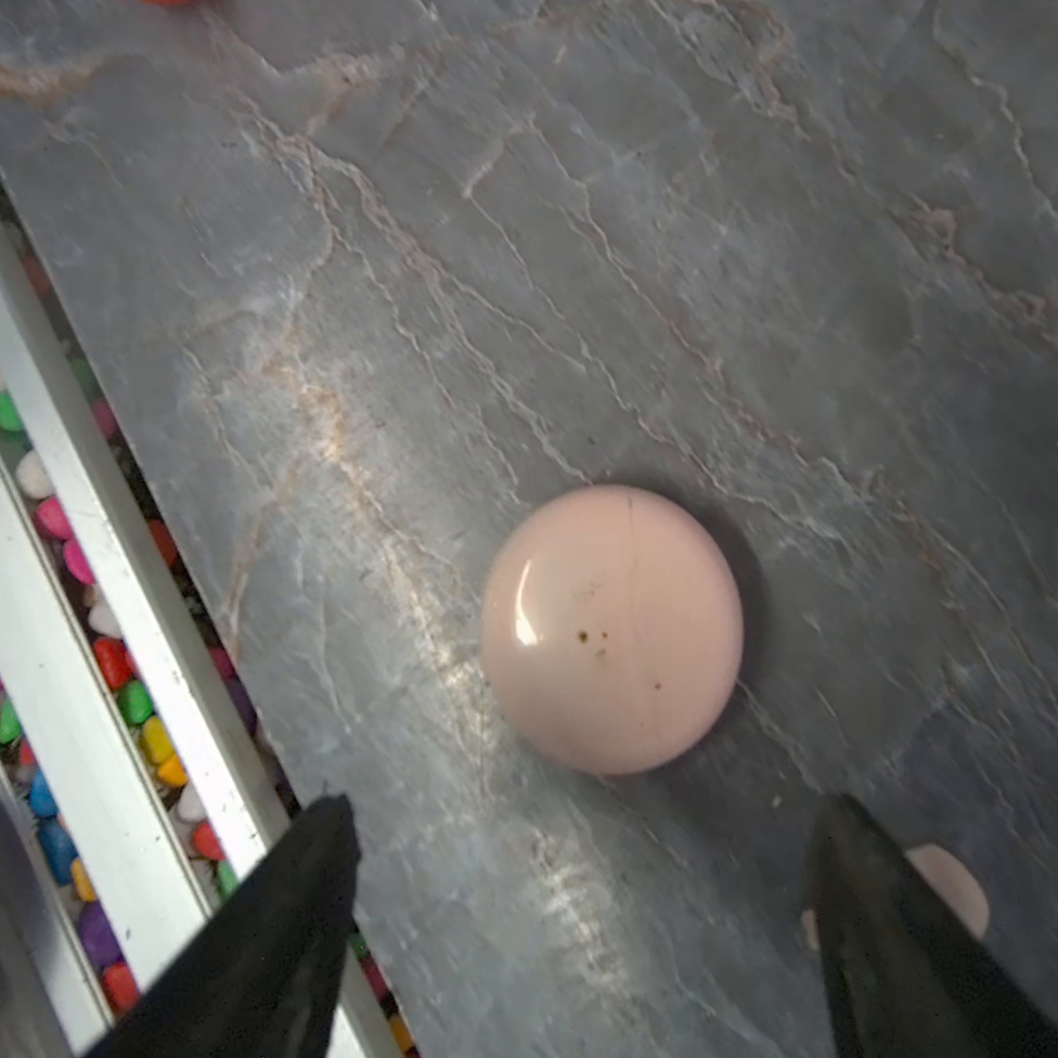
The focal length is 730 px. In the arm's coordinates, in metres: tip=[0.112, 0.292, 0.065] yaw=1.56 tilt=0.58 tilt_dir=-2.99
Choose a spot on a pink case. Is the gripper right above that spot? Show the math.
Pink case: pixel (611, 629)
Going straight down, the gripper lands at: (595, 746)
Gap right in the image ≈ 0.004 m
Gap up in the image ≈ 0.020 m
Image right, in the arm's axes = (cos(yaw), sin(yaw)) = (cos(1.56), sin(1.56)) = (0.011, 1.000)
Image up, in the arm's axes = (-sin(yaw), cos(yaw)) = (-1.000, 0.011)
Move = gap right × image right + gap up × image up = 0.004 × (0.011, 1.000) + 0.020 × (-1.000, 0.011) = (-0.020, 0.004) m
Goal = tip + move = (0.112, 0.292) + (-0.020, 0.004) = (0.092, 0.296) m
Distance to move = √((-0.020)² + 0.004²) = 0.02040 m
Lined up (within 0.02 m)? 0.02040 ≥ 0.02, so no
